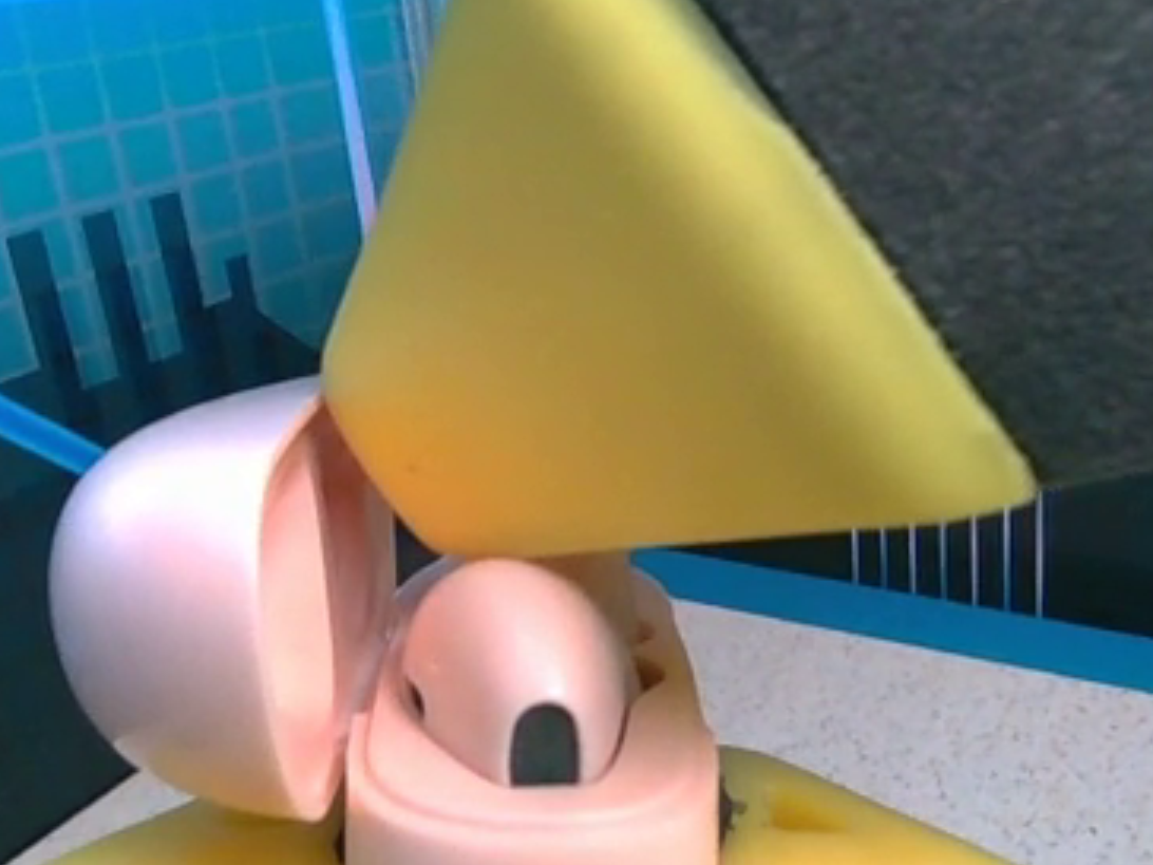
Q1. If the robot was trying to centre the lid, did its aim overshoot to the left?
A. no
B. yes
A1. A

Q2. In the camera's view, should the gripper head right or left to get from the lid to the earbud at (521,676)?
A. left
B. right
A2. B

